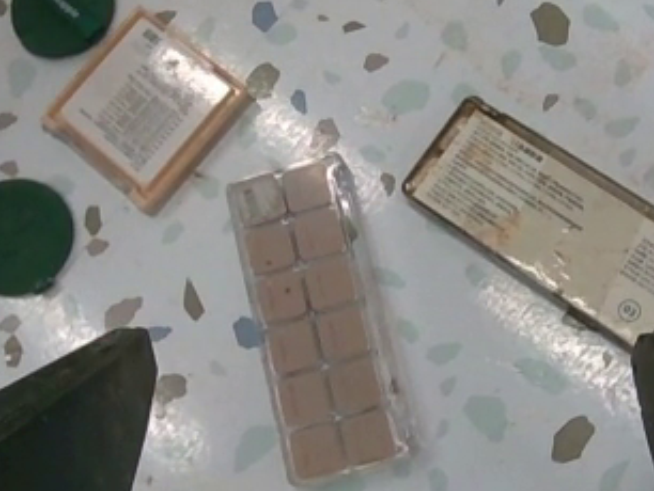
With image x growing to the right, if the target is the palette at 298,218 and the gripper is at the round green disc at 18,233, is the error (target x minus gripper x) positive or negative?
Positive
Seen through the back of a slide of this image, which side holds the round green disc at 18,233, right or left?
Right
